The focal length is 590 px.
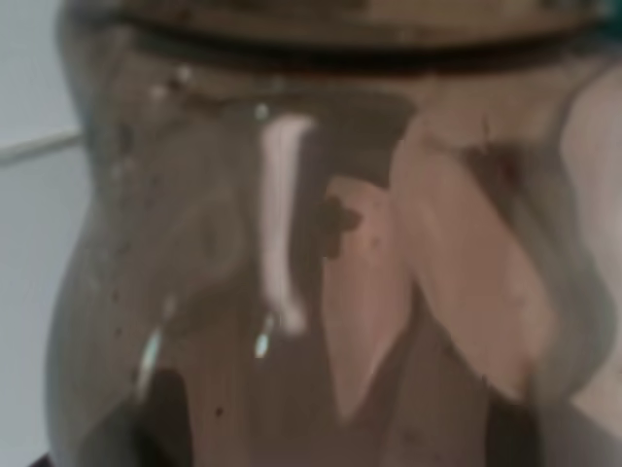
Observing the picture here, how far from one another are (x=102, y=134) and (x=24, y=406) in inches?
5.98

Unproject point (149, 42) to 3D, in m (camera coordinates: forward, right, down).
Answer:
(0.345, -0.093, -0.109)

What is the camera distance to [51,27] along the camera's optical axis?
33.5 centimetres

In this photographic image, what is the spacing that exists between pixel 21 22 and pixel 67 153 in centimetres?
7.4

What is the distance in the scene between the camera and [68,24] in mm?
338

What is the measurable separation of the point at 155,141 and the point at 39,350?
5.00 inches

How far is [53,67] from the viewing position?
0.335 metres

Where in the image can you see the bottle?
[321,264]

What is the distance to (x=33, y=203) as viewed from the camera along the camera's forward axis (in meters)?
0.324

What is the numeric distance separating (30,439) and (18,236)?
105 mm

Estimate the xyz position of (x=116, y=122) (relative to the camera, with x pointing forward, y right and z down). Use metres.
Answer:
(0.341, -0.111, -0.062)

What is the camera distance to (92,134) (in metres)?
0.343

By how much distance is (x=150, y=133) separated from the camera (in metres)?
0.335

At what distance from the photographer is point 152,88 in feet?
1.128

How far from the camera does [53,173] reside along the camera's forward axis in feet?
1.087
